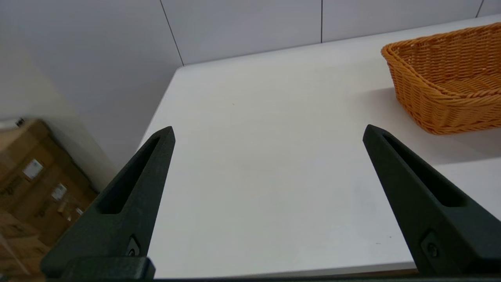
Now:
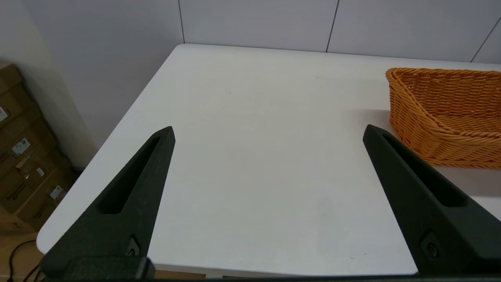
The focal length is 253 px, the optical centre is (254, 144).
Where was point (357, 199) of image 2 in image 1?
[374, 183]
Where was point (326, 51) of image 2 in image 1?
[321, 41]
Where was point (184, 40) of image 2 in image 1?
[182, 63]
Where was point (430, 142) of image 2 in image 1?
[439, 111]
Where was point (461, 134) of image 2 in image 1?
[468, 97]
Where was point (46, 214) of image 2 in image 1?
hidden
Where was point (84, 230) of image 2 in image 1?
on the gripper
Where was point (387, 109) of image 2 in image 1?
[391, 86]
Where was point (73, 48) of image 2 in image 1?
[85, 93]
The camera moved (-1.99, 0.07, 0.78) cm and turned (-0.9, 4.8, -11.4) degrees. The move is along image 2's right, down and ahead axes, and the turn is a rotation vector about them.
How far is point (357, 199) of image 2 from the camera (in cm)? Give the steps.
In image 1: (374, 183)
Lens distortion: small
With the camera's turn undone = (374, 183) rotated by (0.9, -4.8, 11.4) degrees = (340, 198)
Parallax in x = 340 - 357 = -17 px
Pixels from centre = 340 - 254 = 86 px
Depth = (focal length × move right - pixels from centre × move ahead) / parallax = (253 × (-1.99) - 86 × 0.78) / (-17) = (-503.47 - 67.08) / (-17) = -570.55 / (-17) = 33.6 cm
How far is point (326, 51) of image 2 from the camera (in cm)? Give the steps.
In image 1: (321, 41)
Lens distortion: small
With the camera's turn undone = (321, 41) rotated by (0.9, -4.8, 11.4) degrees = (318, 52)
Parallax in x = 318 - 326 = -8 px, too small to triangulate
Estimated depth ≈ 69.3 cm
